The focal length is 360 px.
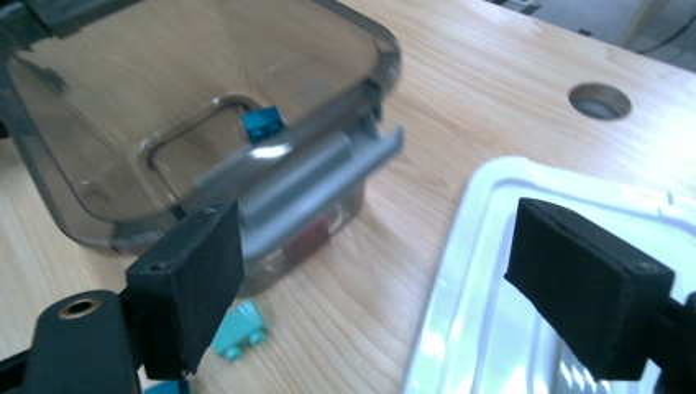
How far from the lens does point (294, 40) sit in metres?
0.239

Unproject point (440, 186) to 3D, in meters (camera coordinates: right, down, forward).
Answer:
(0.072, -0.008, 0.276)

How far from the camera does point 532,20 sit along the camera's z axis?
388 mm

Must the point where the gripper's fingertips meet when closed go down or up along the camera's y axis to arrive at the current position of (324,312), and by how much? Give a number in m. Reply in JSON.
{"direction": "down", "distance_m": 0.068}

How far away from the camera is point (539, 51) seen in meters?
0.358

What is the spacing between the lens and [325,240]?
253 millimetres

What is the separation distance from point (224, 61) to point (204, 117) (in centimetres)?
5.6

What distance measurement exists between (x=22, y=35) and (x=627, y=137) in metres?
0.454

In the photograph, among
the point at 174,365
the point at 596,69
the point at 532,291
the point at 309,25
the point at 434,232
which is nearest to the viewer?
the point at 174,365

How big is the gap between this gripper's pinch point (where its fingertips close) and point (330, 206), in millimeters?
35

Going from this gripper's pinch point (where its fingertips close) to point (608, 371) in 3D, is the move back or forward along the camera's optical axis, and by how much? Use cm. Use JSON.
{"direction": "back", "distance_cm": 4.5}

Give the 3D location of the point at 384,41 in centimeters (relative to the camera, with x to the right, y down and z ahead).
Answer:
(1.8, -7.4, 17.0)

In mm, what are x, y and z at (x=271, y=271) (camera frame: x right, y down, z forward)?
(-50, 49, 235)

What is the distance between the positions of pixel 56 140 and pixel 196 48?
0.604ft

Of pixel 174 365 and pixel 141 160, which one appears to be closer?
pixel 174 365

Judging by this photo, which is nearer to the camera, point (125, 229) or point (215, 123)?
point (125, 229)

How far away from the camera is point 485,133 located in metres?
0.302

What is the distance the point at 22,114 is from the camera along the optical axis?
0.162 metres

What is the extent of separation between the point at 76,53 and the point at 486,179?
0.319 meters

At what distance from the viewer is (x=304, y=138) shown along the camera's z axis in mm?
143

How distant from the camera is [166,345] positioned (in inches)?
2.60

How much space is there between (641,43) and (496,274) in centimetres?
160.9

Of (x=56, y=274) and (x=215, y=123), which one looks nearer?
(x=56, y=274)

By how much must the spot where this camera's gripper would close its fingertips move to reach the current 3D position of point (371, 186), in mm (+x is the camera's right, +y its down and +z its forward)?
(11, -15, 169)

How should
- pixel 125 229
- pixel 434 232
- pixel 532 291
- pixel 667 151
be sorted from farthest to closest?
pixel 667 151 > pixel 434 232 > pixel 125 229 > pixel 532 291

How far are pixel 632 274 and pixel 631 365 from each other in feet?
0.061

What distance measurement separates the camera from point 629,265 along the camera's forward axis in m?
0.063
